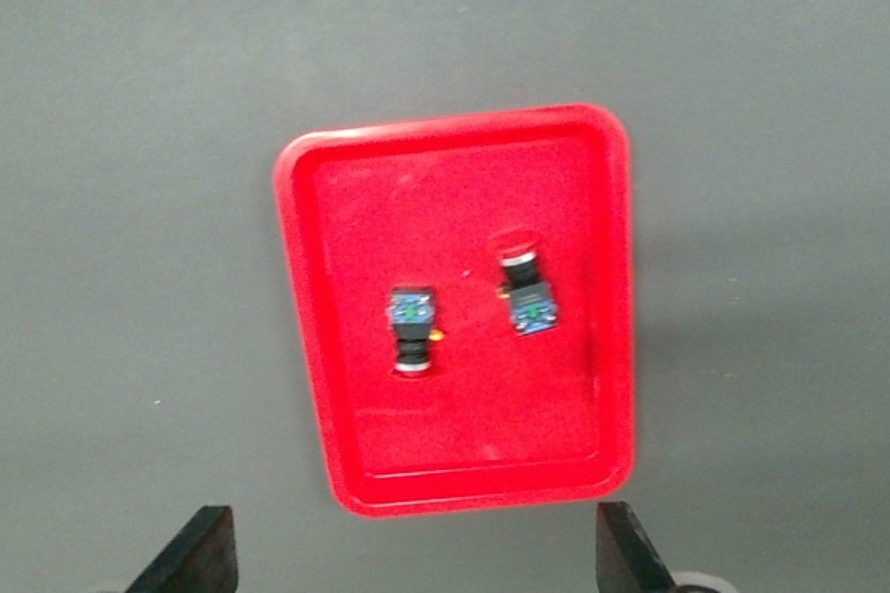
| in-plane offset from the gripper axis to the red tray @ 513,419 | Right: 6.0 cm, down: 6.9 cm |
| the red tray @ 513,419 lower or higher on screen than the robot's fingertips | Higher |
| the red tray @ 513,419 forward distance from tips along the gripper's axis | 38.4 cm |
